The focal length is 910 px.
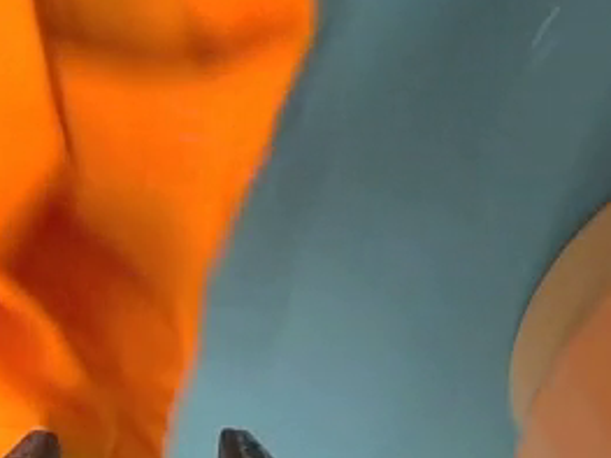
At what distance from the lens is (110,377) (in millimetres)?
185

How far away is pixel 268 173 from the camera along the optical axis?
189mm

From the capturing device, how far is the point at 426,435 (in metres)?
0.228

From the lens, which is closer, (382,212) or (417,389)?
(382,212)

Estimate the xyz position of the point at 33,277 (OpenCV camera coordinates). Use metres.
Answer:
(-0.055, 0.010, 0.179)

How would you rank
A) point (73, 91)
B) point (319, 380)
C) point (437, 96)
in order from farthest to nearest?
1. point (319, 380)
2. point (437, 96)
3. point (73, 91)

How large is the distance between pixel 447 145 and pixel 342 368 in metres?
0.057

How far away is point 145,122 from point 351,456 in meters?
0.106

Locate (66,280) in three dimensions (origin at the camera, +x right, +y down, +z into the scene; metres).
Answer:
(-0.048, 0.010, 0.180)

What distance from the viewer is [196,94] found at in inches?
6.50

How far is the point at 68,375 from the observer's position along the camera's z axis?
0.181 m

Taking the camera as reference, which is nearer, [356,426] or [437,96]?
[437,96]

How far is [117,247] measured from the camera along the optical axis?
0.179 meters

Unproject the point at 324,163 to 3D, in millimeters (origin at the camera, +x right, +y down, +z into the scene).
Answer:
(3, -13, 190)

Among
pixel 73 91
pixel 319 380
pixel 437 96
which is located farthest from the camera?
pixel 319 380

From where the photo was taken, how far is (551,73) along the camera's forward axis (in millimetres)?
188

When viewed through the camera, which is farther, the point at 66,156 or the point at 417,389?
the point at 417,389

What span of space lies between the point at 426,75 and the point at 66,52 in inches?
2.71

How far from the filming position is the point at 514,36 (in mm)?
184

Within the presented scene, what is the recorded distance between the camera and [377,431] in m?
0.225

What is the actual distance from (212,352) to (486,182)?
0.070m

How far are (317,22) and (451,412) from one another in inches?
4.02

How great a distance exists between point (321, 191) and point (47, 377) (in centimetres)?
6.9
